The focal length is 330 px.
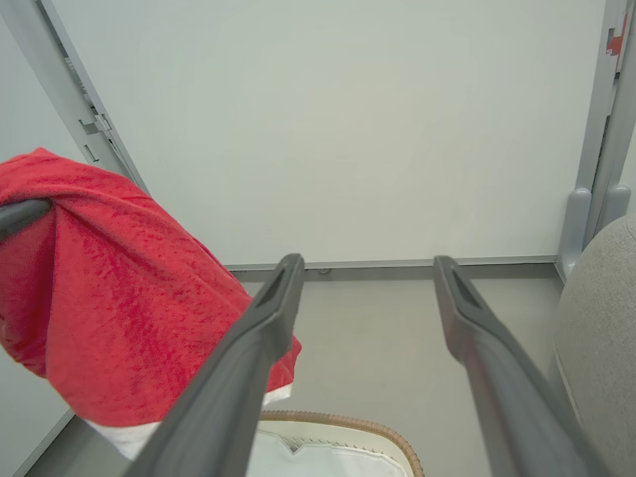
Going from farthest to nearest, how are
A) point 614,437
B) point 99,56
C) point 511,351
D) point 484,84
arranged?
point 99,56 → point 484,84 → point 614,437 → point 511,351

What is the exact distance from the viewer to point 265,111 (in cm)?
65.2

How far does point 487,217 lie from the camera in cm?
63.9

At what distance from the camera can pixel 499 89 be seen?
1.678 feet

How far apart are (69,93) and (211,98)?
27.2cm

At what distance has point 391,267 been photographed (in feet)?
2.816

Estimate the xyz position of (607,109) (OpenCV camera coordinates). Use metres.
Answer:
(0.486, -0.218, 0.481)

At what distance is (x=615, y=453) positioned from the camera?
0.873ft

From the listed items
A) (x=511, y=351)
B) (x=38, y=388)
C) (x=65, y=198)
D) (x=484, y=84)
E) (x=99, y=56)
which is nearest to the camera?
(x=511, y=351)

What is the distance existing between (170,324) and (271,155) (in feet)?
1.776

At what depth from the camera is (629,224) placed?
32.4cm

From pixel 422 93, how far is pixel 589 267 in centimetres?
38.1

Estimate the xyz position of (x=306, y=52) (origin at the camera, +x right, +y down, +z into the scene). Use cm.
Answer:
(-1.9, -32.6, 56.8)

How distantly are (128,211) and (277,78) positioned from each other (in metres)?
0.496

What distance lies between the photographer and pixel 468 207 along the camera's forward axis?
0.640 meters

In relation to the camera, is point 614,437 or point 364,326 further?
point 364,326

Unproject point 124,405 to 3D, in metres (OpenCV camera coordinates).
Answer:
(-0.111, 0.096, 0.198)

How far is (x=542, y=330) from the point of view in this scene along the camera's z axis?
587 millimetres

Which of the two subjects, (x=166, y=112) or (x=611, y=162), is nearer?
(x=611, y=162)

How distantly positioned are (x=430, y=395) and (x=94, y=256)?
1.794ft

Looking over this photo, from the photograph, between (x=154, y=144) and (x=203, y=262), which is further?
(x=154, y=144)

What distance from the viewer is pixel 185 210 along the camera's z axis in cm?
85.6

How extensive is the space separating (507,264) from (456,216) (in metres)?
0.227
